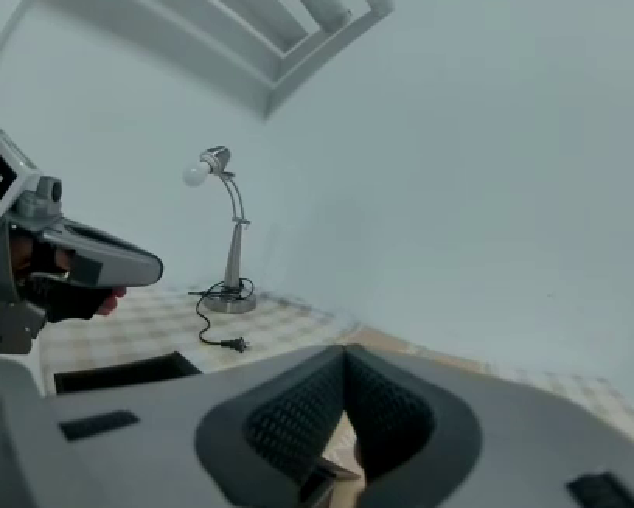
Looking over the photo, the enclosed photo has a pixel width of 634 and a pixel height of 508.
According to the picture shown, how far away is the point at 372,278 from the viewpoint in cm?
62.0

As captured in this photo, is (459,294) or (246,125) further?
(246,125)

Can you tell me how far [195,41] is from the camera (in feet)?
1.951

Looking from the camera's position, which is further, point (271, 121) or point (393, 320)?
point (271, 121)

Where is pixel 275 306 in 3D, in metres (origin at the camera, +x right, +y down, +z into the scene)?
(-0.127, 0.163, 0.716)

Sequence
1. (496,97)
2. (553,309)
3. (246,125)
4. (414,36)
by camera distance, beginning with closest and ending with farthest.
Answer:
1. (553,309)
2. (496,97)
3. (414,36)
4. (246,125)

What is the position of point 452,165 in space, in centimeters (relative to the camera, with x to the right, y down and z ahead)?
(33.8, -21.8, 49.7)

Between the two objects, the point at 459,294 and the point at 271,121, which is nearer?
the point at 459,294

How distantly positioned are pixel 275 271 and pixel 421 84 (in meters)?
0.768

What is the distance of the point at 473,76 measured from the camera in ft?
1.469

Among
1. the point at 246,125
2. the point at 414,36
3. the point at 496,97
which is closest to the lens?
the point at 496,97

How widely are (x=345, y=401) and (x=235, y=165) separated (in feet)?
3.033

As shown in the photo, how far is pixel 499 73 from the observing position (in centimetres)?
40.4

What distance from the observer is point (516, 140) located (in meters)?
0.402

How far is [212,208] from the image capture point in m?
0.823

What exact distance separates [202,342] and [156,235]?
445 millimetres

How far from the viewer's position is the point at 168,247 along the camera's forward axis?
0.723 metres

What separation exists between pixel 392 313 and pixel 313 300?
9.95 inches

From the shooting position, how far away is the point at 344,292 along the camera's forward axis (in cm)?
66.9

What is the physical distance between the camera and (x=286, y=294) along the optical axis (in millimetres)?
773

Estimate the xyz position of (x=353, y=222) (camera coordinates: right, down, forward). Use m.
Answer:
(0.104, -0.089, 0.657)

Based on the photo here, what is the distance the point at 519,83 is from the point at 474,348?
695mm

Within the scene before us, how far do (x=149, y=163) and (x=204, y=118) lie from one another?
253mm
